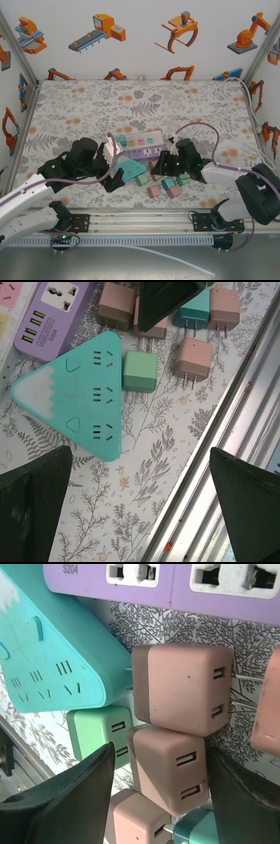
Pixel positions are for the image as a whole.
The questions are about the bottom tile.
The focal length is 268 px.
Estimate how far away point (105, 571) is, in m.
0.126
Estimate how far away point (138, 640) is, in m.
0.165
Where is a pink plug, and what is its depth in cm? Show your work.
Position in the image: (172, 776)
Opposite edges: (167, 730), (175, 815)
Size in the image = sqrt((175 - 167)**2 + (815 - 730)**2) = 85 px
Actual size ~ 4.4 cm
Depth = focal length * actual size / size in the image = 268 * 4.4 / 85 = 13.9 cm
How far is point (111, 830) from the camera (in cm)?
19.5
